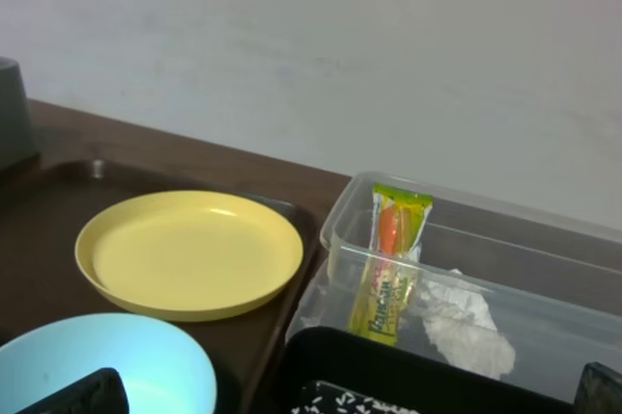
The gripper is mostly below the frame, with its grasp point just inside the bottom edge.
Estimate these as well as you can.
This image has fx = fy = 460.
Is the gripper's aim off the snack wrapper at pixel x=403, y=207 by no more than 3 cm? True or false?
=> False
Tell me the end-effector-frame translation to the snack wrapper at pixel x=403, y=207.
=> Right by 4.6 cm, down by 5.1 cm, forward by 25.8 cm
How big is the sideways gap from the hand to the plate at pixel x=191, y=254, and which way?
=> Left by 13.5 cm
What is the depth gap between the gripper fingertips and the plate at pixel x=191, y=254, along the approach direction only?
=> 28.9 cm
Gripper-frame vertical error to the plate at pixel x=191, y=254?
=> Down by 10.8 cm
